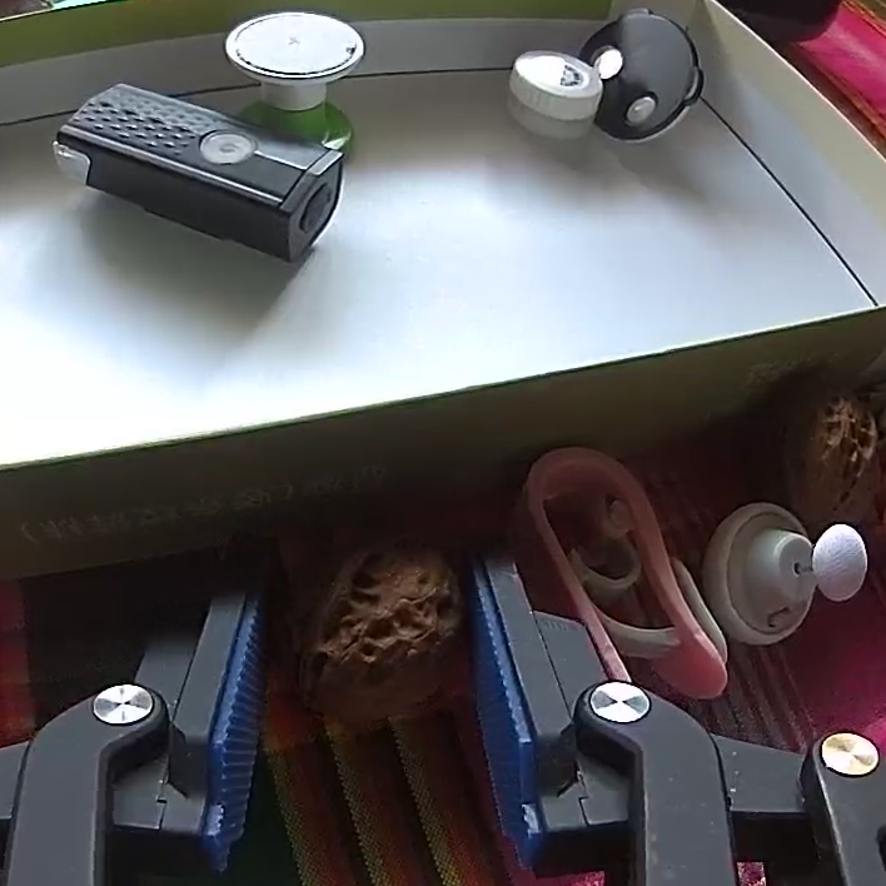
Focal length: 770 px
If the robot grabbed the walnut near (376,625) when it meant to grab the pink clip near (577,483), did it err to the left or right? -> left
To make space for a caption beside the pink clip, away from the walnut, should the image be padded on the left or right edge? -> right
